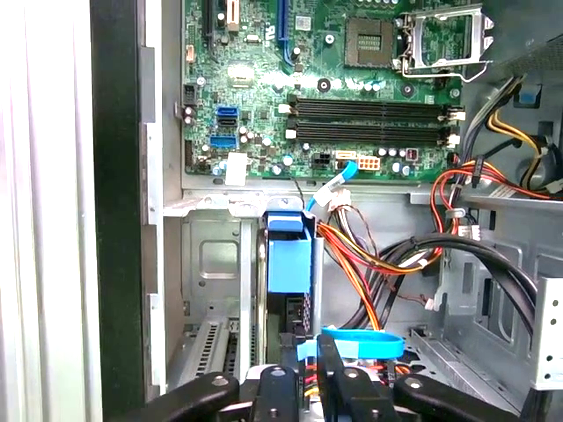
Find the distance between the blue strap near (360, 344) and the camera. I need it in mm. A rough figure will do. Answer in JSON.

{"result_mm": 171}

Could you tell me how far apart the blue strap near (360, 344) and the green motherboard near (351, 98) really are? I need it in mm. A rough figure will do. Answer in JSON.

{"result_mm": 216}

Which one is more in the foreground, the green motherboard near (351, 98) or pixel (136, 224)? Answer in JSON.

{"result": "pixel (136, 224)"}

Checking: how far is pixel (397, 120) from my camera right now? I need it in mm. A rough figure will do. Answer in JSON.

{"result_mm": 306}

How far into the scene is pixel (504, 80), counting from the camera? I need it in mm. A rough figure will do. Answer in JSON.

{"result_mm": 311}

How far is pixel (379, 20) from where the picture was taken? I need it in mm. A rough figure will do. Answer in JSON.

{"result_mm": 301}

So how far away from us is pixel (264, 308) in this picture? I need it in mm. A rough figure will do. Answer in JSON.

{"result_mm": 179}

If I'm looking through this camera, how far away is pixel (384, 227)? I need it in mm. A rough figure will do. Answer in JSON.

{"result_mm": 332}

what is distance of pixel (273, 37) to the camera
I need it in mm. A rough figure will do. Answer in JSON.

{"result_mm": 297}

